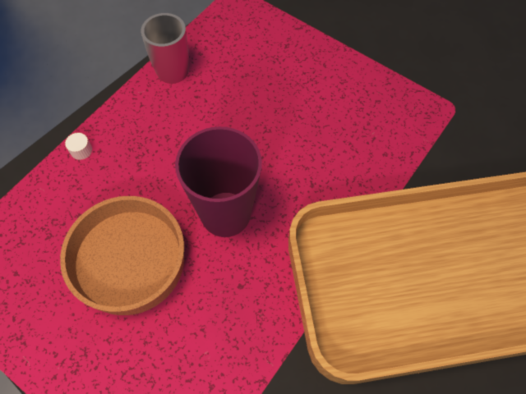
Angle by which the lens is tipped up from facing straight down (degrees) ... 26°
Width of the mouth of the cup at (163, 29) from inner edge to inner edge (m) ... 0.043 m
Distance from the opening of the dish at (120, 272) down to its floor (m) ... 0.024 m
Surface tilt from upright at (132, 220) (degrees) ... 90°
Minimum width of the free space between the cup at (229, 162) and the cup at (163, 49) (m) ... 0.151 m
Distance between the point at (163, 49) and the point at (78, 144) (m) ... 0.144 m
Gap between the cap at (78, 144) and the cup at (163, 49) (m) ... 0.117 m
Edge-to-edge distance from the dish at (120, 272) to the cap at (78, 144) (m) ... 0.081 m
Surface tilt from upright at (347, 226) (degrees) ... 90°
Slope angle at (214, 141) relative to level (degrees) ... 84°
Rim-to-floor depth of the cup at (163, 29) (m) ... 0.069 m
